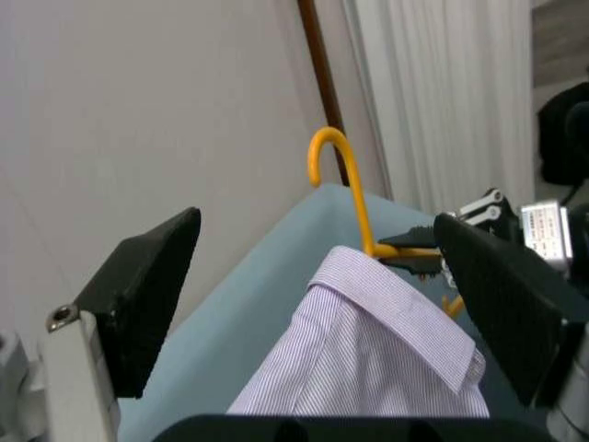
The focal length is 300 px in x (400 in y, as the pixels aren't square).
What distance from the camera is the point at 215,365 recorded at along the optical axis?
1.944 feet

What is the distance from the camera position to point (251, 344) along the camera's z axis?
2.110 feet

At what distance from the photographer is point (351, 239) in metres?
0.864

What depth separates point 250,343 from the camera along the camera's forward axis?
0.642 m
